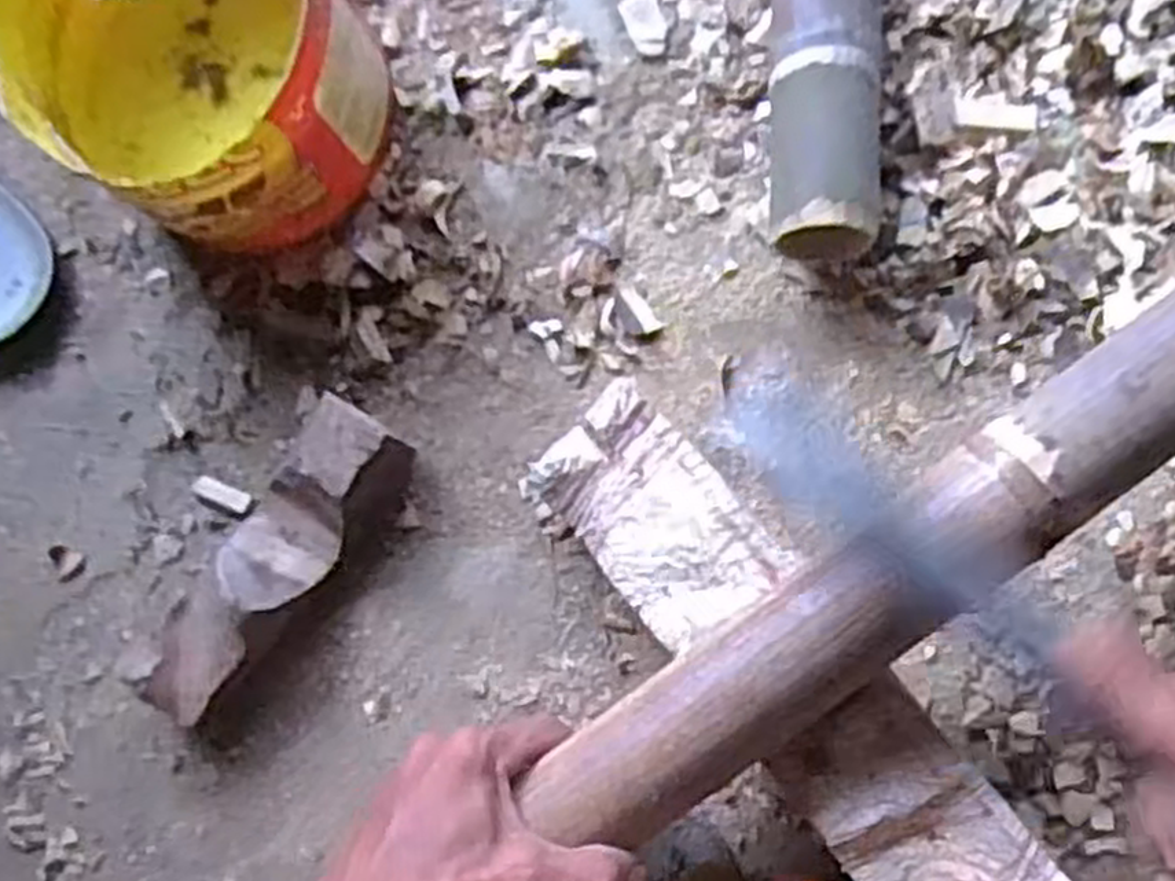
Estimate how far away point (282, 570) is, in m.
0.49
